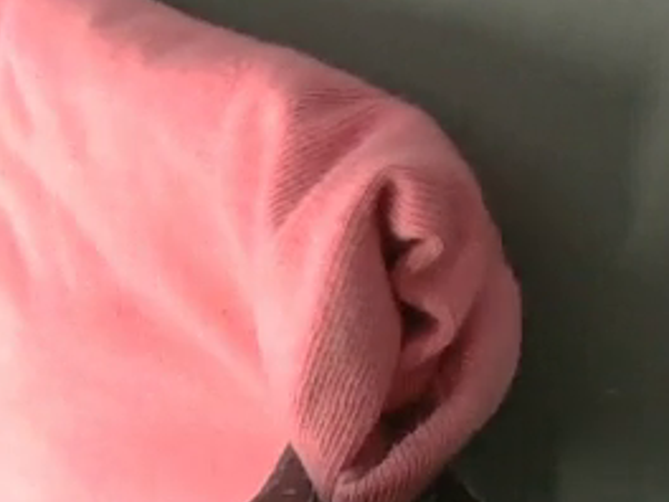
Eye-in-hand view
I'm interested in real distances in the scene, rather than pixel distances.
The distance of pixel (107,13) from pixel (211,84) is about 3.0 cm.
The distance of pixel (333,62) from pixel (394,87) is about 1.1 cm.
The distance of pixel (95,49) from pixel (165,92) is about 1.8 cm.
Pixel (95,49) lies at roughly 14.7 cm from the camera.
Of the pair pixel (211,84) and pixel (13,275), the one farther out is pixel (13,275).
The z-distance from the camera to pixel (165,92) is 13.6 cm.
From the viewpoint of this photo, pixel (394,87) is 13.0 cm away.
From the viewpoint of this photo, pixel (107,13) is 15.0 cm away.
